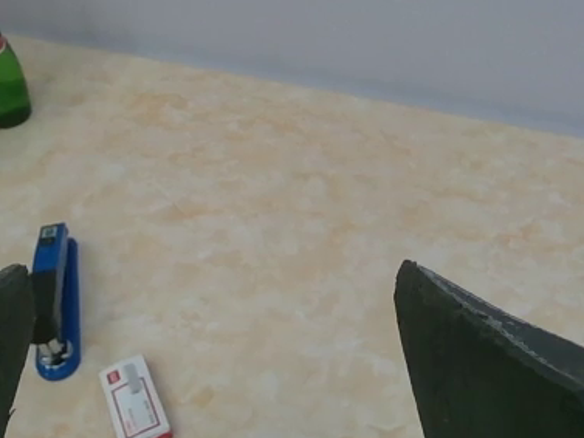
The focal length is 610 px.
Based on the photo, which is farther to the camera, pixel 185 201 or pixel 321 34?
pixel 321 34

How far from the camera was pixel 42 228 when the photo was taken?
55.4cm

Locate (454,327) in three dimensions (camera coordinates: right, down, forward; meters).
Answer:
(0.030, 0.020, 0.117)

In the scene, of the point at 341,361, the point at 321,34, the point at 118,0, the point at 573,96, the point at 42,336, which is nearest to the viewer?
the point at 42,336

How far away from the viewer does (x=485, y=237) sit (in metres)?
0.584

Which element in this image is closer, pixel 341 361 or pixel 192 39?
pixel 341 361

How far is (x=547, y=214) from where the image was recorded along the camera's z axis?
0.603 meters

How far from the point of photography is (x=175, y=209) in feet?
2.019

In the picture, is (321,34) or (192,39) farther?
(192,39)

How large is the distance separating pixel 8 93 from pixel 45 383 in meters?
0.381

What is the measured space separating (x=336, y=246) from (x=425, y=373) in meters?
0.446

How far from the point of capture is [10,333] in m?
0.127

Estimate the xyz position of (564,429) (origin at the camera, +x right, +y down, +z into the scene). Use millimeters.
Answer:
(35, 27, 82)

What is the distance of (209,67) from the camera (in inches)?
31.64

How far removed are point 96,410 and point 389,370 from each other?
0.231 meters

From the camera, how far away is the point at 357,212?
1.998 feet

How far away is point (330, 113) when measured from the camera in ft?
2.372

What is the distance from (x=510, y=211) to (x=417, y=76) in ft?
0.671

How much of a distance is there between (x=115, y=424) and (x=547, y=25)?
0.552m

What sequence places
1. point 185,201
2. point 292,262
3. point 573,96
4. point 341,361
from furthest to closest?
point 573,96 → point 185,201 → point 292,262 → point 341,361

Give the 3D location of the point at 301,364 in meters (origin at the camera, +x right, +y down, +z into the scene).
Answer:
(0.006, 0.116, 0.492)

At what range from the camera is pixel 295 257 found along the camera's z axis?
0.570m

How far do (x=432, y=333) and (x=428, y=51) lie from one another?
24.23 inches
